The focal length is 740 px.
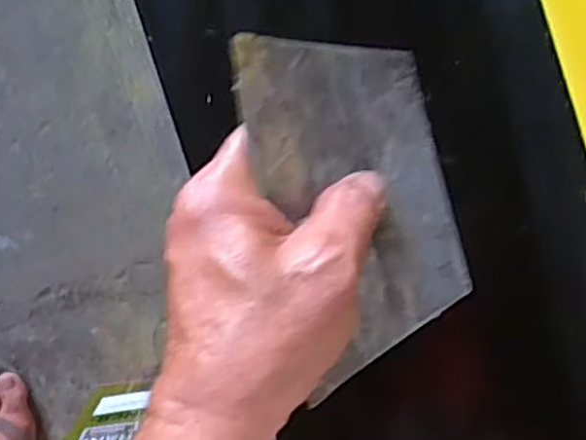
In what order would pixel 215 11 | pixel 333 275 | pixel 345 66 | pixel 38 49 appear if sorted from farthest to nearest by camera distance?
pixel 38 49 → pixel 215 11 → pixel 345 66 → pixel 333 275

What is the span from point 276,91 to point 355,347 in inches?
4.36

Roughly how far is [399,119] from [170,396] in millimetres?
160

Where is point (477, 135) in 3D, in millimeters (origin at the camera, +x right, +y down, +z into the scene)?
(85, -39, 338)

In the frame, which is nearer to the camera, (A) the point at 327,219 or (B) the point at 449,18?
(A) the point at 327,219

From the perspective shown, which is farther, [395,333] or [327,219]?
[395,333]

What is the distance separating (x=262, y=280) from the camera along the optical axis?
0.839 feet

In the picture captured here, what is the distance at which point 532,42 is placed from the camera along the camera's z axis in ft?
1.077

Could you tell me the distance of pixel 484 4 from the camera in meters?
0.332

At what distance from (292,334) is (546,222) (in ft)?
0.488

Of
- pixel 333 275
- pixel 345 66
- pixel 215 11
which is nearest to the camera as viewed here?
pixel 333 275

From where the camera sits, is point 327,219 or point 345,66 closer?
point 327,219

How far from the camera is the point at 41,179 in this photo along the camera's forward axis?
0.926 m

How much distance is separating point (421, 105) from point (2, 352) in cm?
76.7

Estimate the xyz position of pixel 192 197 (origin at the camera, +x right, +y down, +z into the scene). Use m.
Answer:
(-0.037, -0.008, 0.272)

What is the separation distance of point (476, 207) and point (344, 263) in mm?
106

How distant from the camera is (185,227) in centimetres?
27.0

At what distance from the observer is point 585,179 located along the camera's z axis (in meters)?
0.332

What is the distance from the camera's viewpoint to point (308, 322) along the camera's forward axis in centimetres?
25.4

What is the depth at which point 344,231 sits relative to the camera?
0.272 meters

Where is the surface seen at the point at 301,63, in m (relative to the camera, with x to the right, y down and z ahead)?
(0.004, -0.063, 0.300)

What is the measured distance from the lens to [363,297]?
315mm

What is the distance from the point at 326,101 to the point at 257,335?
0.354ft
